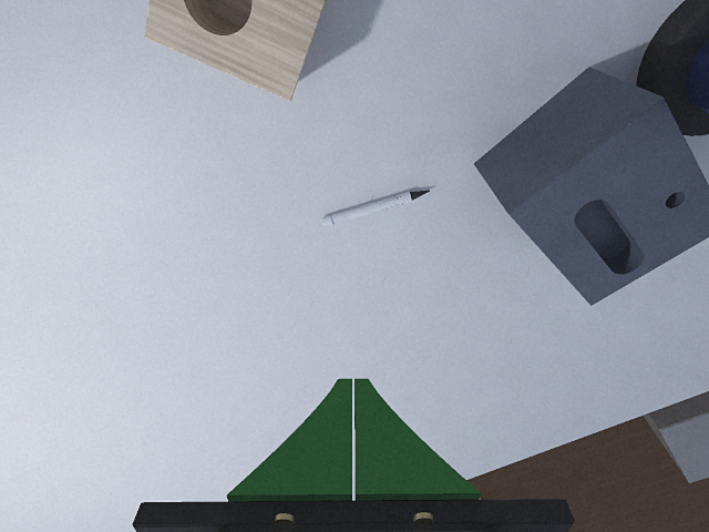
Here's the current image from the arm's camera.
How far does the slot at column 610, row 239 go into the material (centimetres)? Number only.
1.8

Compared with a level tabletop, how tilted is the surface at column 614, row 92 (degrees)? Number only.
90

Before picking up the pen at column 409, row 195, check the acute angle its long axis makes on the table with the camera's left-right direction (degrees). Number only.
18

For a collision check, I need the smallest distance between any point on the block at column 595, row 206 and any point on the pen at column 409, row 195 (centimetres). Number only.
3.6

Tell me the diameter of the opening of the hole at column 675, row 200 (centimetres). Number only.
1.1

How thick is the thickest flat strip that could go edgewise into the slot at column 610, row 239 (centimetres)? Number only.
2.1

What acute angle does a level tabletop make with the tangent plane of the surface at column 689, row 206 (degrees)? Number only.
0

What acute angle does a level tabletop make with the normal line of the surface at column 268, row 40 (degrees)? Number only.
90

